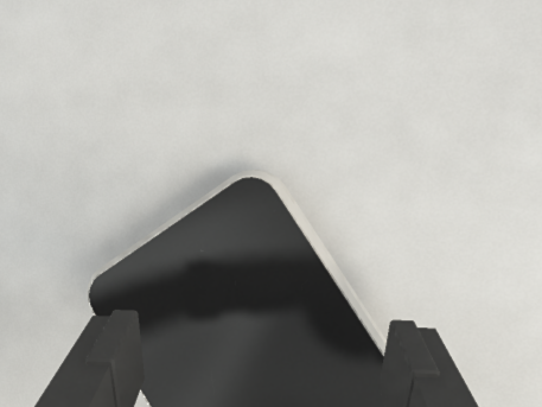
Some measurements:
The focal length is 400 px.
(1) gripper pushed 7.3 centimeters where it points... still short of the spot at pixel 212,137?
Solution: Nope.
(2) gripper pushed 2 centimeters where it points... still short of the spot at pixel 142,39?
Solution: Yep.
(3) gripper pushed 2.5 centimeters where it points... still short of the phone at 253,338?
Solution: Nope.
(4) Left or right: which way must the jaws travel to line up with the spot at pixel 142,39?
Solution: My answer: left.
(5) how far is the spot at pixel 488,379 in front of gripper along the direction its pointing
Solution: 0.8 centimeters more.
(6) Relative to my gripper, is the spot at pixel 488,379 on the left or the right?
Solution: Right, as far as I can tell.
